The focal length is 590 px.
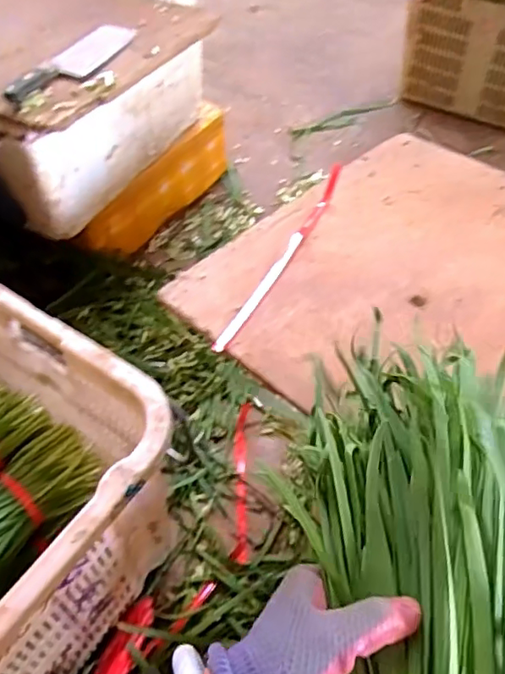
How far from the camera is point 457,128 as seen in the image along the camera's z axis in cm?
155.7

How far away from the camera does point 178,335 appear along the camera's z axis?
3.509 feet

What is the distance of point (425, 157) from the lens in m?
0.899

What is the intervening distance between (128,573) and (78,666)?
0.431 ft

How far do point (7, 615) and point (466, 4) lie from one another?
1496 mm

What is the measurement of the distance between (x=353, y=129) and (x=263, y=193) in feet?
1.273

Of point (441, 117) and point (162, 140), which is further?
point (441, 117)

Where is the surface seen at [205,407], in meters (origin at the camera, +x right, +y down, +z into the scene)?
(-0.079, 0.119, 1.008)

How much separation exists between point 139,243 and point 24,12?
18.10 inches

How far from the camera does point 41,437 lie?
2.747 feet

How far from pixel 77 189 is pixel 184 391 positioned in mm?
388

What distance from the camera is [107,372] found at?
647mm

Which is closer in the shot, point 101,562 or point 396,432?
point 396,432

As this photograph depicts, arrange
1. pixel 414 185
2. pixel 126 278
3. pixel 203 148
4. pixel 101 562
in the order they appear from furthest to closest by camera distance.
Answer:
pixel 203 148 > pixel 126 278 > pixel 414 185 > pixel 101 562

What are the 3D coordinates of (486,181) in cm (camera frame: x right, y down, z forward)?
(33.1, -21.9, 83.7)

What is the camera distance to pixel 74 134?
0.942m

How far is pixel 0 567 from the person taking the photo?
0.727 m

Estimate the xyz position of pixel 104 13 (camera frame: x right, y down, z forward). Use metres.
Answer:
(-0.268, -0.585, 1.066)

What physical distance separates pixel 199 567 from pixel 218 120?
0.933m

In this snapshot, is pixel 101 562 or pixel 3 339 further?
pixel 3 339

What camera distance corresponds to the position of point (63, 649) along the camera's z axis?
667 mm

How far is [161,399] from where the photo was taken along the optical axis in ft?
2.028

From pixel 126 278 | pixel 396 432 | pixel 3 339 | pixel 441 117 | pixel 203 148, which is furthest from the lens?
pixel 441 117
